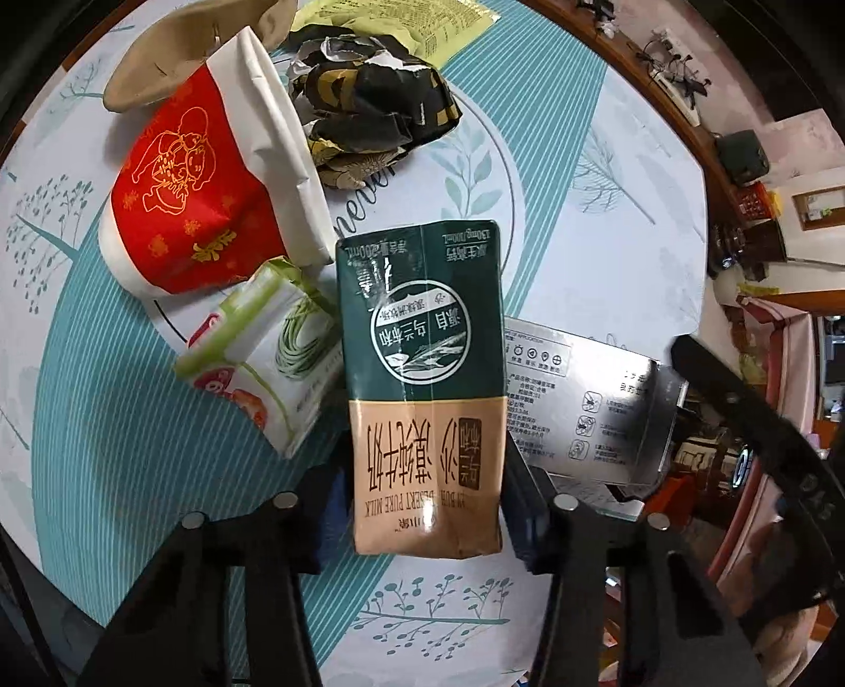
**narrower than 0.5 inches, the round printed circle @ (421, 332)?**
no

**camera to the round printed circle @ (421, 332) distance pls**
3.4 inches

